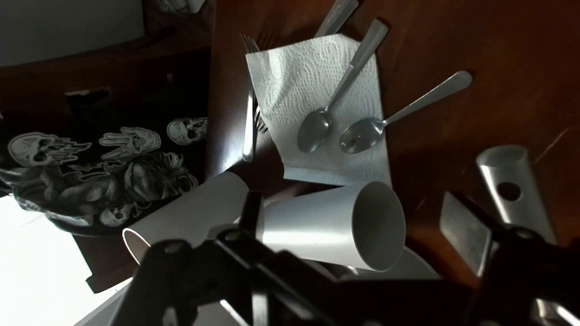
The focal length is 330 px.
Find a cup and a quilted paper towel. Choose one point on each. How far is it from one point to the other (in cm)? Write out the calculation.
Cup: pixel (339, 225), depth ~ 31.4 cm
Quilted paper towel: pixel (297, 70), depth ~ 34.3 cm
Gap in the image plane ~ 16.0 cm
Depth gap = 34.3 - 31.4 = 2.9 cm
Straight-line distance = sqrt(gap in the image plane**2 + depth gap**2) = sqrt(16.0**2 + 2.9**2) = 16.3 cm
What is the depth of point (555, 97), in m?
0.236
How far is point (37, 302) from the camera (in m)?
1.269
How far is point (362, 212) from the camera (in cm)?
37.4
